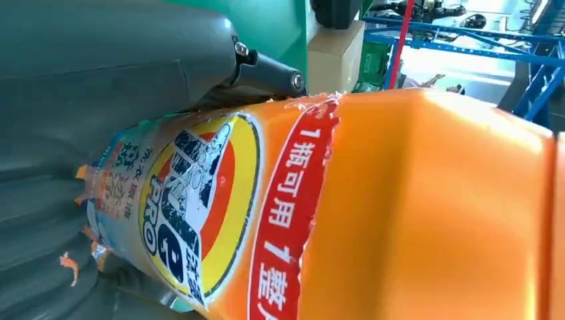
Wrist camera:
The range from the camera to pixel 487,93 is 470cm.
